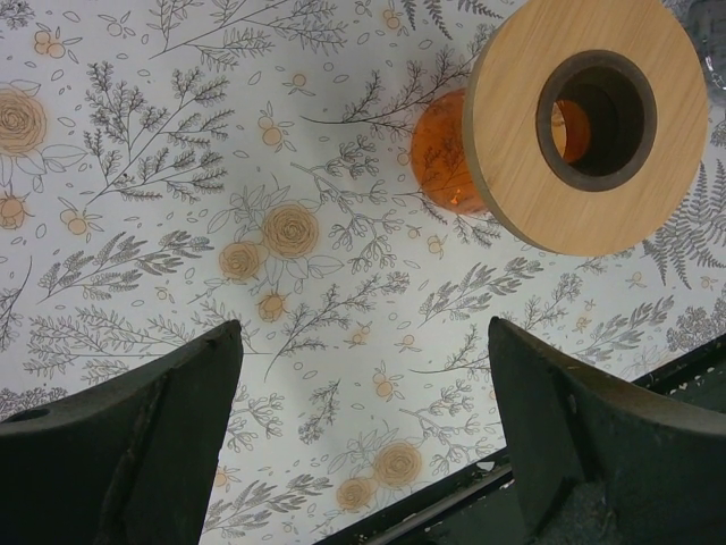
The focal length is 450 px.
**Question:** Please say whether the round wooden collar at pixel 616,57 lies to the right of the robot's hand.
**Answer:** Yes.

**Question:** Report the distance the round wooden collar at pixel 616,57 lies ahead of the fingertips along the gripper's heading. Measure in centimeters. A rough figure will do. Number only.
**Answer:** 12

